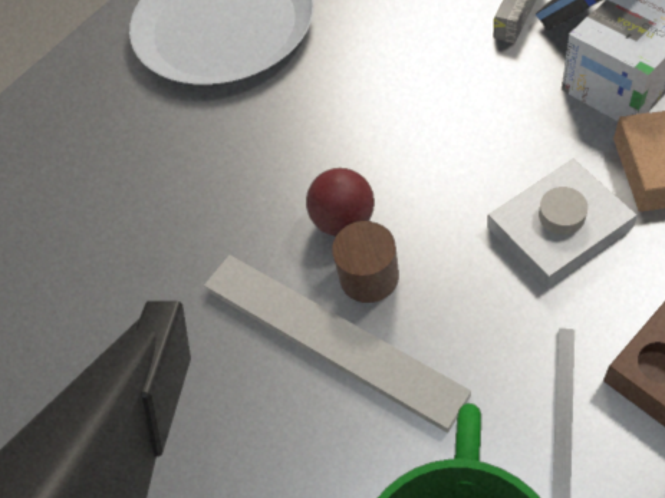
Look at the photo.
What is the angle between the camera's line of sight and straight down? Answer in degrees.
about 33 degrees
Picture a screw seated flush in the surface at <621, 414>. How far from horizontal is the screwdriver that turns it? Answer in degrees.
about 90 degrees
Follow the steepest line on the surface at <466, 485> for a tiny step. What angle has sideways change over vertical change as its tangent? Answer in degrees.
about 0 degrees
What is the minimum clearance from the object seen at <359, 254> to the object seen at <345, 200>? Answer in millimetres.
about 4 mm
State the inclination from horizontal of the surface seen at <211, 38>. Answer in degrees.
about 0 degrees
